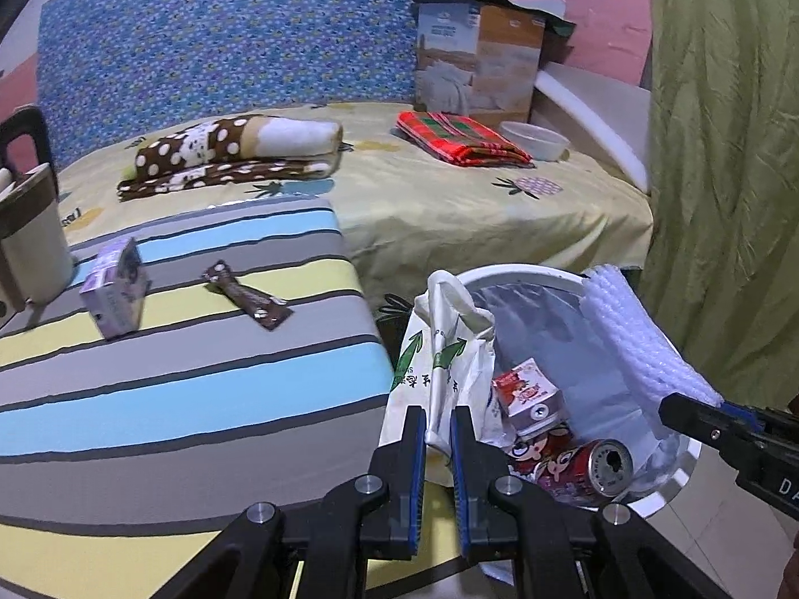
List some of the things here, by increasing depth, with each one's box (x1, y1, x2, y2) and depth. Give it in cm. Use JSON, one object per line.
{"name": "white bowl", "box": [457, 264, 702, 519], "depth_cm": 19.2}
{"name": "red soda can", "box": [532, 439, 634, 506], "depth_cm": 23.0}
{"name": "brown candy wrapper", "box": [203, 260, 292, 331], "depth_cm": 23.1}
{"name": "red and white carton", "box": [493, 358, 567, 440], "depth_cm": 29.0}
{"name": "red soda can", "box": [506, 423, 571, 476], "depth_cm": 30.4}
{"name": "brown polka dot blanket", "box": [117, 113, 343, 201], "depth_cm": 54.5}
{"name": "red plaid cloth", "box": [397, 111, 532, 166], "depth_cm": 78.2}
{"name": "cardboard box", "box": [415, 2, 545, 129], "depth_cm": 88.5}
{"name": "white bowl", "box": [499, 121, 570, 161], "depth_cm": 94.8}

